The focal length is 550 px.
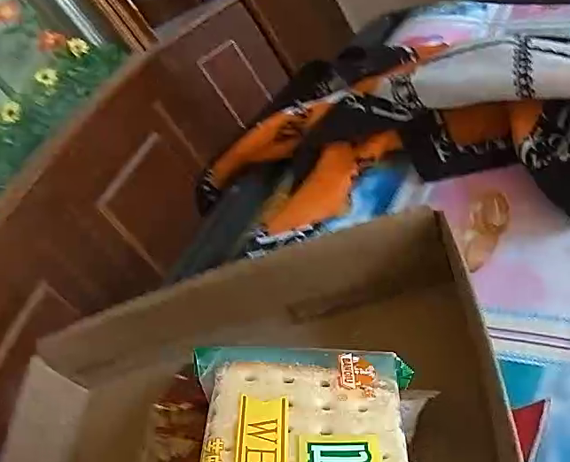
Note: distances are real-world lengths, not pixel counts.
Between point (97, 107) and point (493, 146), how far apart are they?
3.077 ft

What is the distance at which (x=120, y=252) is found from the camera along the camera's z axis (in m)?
1.07

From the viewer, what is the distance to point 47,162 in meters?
0.95

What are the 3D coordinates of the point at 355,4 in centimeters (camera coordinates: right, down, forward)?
(19.6, -68.6, 151.7)

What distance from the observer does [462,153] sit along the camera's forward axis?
10.87 inches

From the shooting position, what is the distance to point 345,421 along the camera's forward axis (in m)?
0.12

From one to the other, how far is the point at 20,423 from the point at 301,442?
17.2 centimetres

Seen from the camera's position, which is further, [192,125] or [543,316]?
[192,125]

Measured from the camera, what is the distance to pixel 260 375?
0.14 metres

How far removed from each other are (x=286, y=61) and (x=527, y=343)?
1246 mm

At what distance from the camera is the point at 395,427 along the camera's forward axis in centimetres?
12.0

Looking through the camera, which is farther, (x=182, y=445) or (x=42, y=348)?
(x=42, y=348)

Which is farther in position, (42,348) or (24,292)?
(24,292)

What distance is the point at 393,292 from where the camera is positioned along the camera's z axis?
21.0cm

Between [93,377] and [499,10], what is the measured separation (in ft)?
1.32

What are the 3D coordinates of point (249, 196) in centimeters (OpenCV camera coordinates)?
(-2.2, -2.2, 34.7)

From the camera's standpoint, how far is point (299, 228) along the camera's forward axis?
0.28 m
